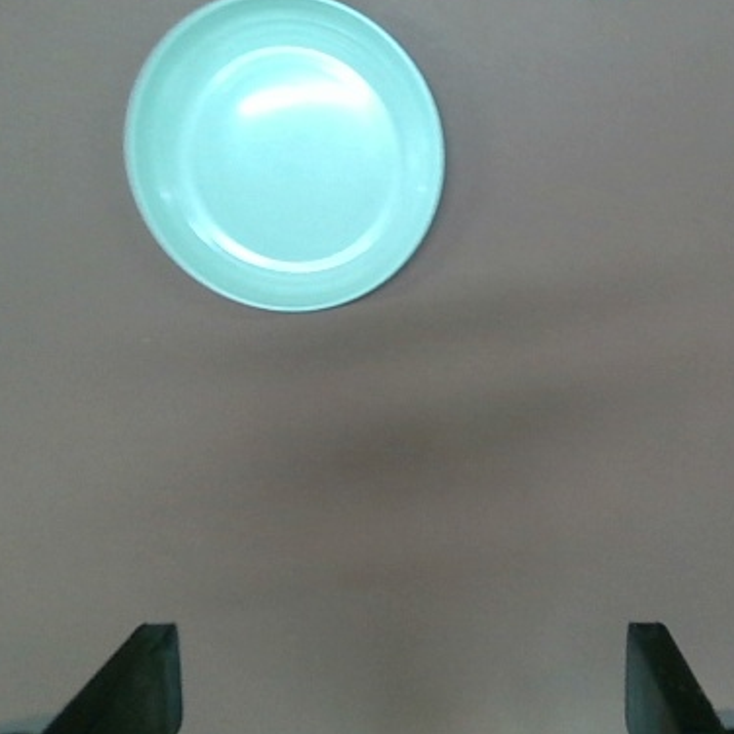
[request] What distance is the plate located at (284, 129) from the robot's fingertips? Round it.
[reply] 40 cm
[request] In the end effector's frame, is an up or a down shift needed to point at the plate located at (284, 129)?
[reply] up
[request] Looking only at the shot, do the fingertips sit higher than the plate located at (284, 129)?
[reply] no
